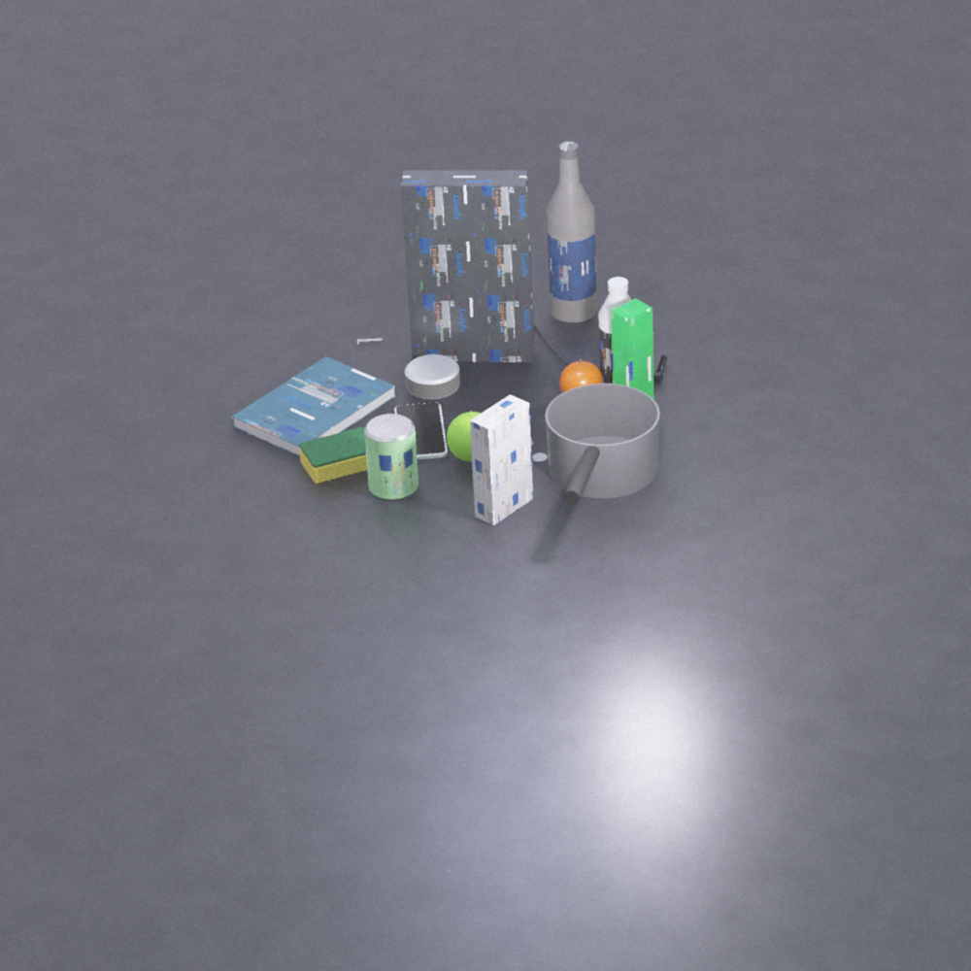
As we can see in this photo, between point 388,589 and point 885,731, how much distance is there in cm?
75.7

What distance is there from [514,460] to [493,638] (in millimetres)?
325

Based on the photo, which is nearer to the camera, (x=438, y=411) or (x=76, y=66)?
(x=438, y=411)

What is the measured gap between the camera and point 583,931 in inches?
147.73

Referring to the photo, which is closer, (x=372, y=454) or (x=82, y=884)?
(x=82, y=884)

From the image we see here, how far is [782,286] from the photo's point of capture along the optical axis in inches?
197.09

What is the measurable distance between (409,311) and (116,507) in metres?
0.586

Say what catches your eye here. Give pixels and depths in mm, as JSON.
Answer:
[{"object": "box", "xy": [501, 459], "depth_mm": 4434}]

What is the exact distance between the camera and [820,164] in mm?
5345

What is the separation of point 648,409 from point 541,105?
115.8 centimetres

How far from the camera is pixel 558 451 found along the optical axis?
4515mm

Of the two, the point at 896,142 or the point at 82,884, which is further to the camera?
the point at 896,142

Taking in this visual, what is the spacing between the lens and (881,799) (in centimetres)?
393.3

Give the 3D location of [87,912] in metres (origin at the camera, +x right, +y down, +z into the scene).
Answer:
(-0.497, 0.534, 3.821)

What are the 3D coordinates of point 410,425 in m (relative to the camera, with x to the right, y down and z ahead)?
(-0.111, -0.088, 4.509)

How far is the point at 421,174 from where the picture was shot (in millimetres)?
4712

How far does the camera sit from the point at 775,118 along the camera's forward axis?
18.022 ft

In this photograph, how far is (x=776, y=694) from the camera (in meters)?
4.121
